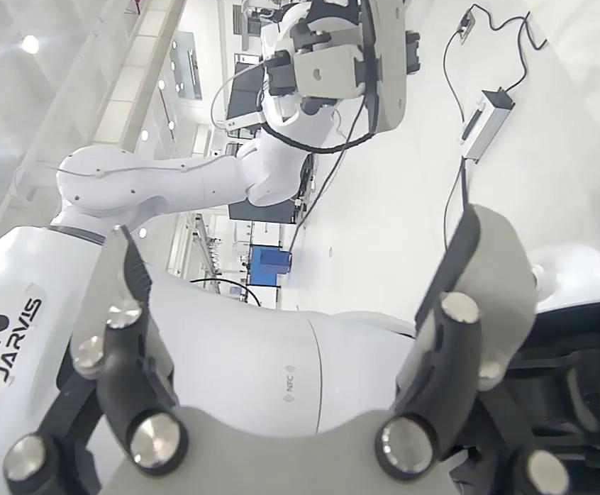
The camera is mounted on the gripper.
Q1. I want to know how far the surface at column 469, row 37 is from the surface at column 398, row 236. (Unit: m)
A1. ~1.05 meters

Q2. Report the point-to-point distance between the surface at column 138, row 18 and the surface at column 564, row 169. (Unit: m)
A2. ~6.63 meters

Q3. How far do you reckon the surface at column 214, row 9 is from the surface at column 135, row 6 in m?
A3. ~1.37 meters

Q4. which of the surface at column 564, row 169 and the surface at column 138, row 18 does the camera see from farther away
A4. The surface at column 138, row 18

